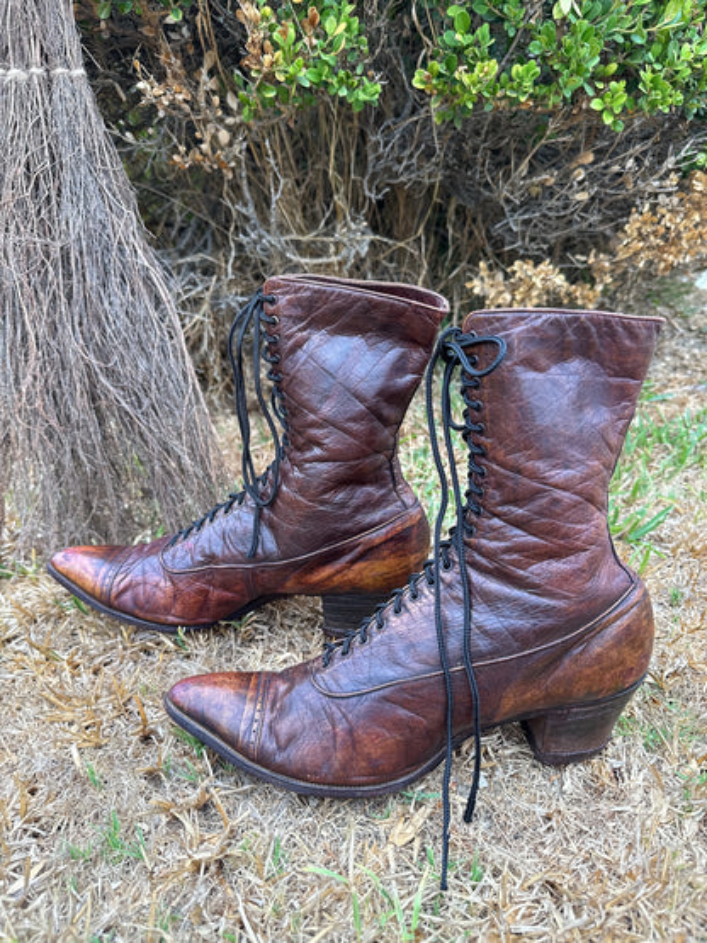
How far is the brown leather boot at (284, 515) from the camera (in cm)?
50.3
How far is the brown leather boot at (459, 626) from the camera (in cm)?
41.0
